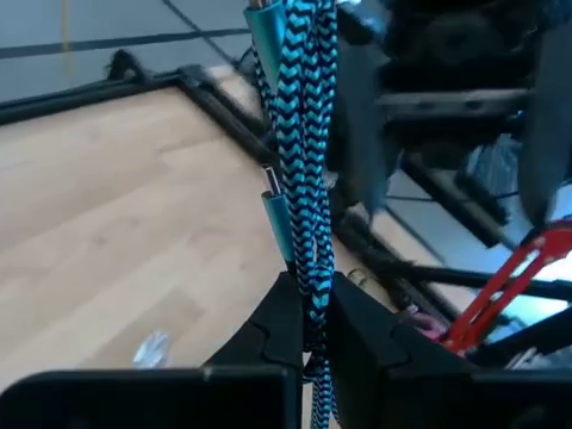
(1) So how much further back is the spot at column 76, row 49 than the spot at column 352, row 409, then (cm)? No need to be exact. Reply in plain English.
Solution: From the camera, the spot at column 76, row 49 is more distant than the spot at column 352, row 409 by 189 cm.
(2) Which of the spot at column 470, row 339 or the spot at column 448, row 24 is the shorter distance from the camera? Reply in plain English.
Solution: From the camera's viewpoint, the closer of the spot at column 470, row 339 and the spot at column 448, row 24 is the spot at column 448, row 24.
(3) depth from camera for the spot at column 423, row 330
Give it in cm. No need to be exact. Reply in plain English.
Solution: The spot at column 423, row 330 appears at a camera distance of 58 cm.
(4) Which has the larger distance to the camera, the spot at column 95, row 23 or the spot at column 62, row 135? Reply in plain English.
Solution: When the spot at column 95, row 23 and the spot at column 62, row 135 are compared by camera distance, the farther is the spot at column 95, row 23.
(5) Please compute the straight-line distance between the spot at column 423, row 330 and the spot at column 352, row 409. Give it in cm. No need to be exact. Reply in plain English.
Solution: The straight-line distance between the spot at column 423, row 330 and the spot at column 352, row 409 is 55 cm.
